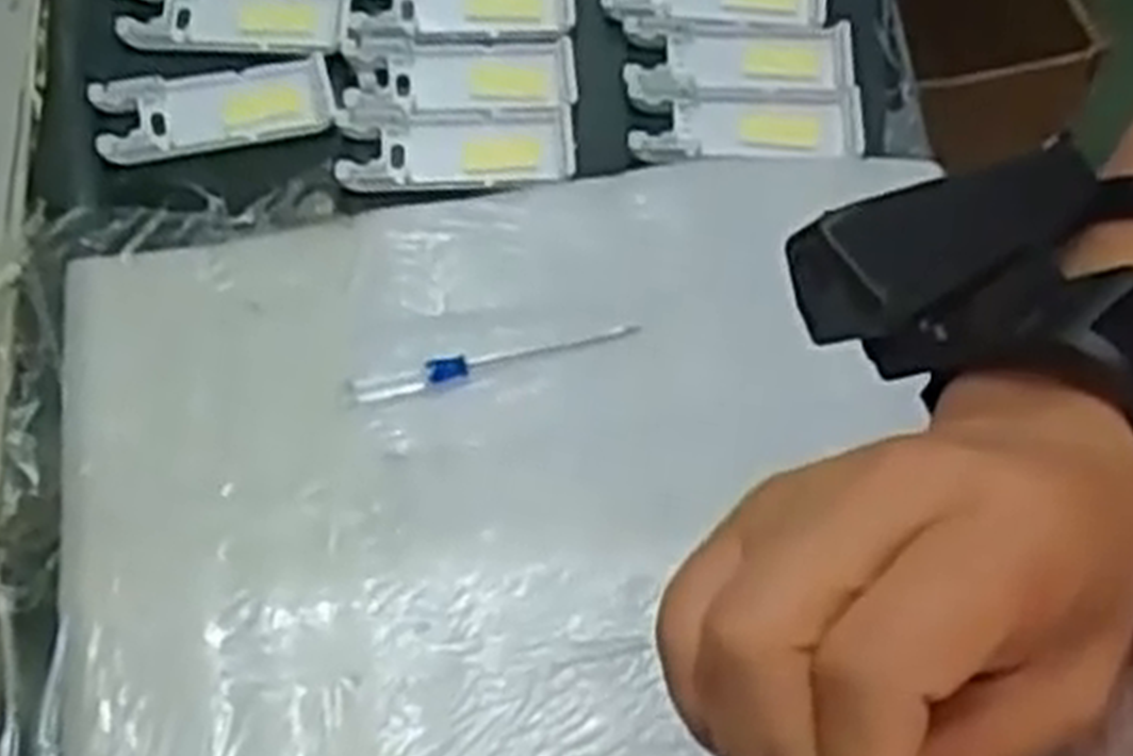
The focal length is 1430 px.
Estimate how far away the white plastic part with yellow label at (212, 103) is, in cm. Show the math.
Edges: (95, 139), (336, 105)
Physical size ≈ 11.0 cm
Apparent size = √((336 - 95)² + (139 - 105)²) = 243 px
Depth = focal length · physical size / apparent size = 1430 · 11.0 / 243 = 64.7 cm
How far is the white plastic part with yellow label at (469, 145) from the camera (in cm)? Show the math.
Edges: (336, 162), (576, 147)
Physical size ≈ 10.9 cm
Apparent size = √((576 - 336)² + (162 - 147)²) = 240 px
Depth = focal length · physical size / apparent size = 1430 · 10.9 / 240 = 64.9 cm
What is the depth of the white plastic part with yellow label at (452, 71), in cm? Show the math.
Edges: (356, 81), (576, 72)
Physical size ≈ 10.2 cm
Apparent size = √((576 - 356)² + (81 - 72)²) = 220 px
Depth = focal length · physical size / apparent size = 1430 · 10.2 / 220 = 66.3 cm
